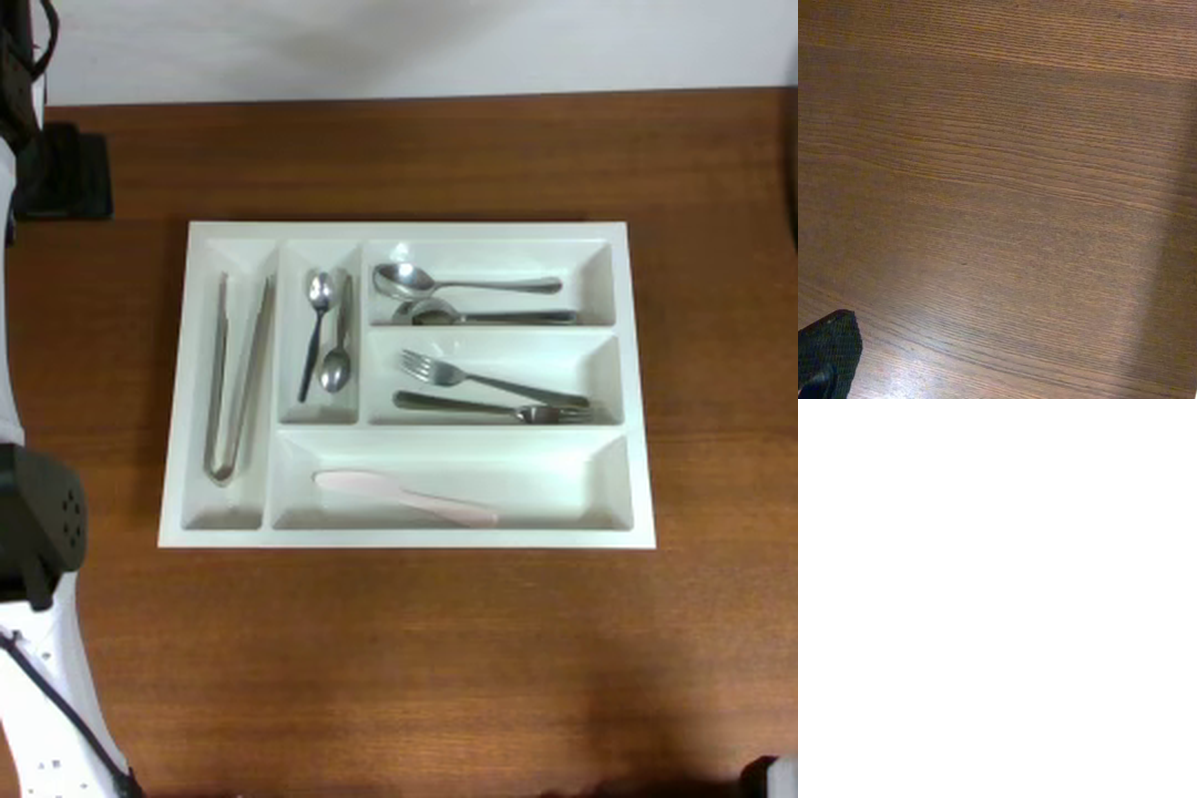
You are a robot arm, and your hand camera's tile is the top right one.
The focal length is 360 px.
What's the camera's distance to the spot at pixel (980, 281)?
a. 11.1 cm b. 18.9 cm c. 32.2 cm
c
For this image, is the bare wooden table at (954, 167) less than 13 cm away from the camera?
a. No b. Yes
a
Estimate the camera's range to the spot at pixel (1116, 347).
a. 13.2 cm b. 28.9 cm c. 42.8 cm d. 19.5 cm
b
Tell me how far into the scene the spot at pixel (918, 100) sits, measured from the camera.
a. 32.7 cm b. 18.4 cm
a
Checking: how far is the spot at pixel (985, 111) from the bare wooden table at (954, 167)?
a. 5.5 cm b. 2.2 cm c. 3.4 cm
a
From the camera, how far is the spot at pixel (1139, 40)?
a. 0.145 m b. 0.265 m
b
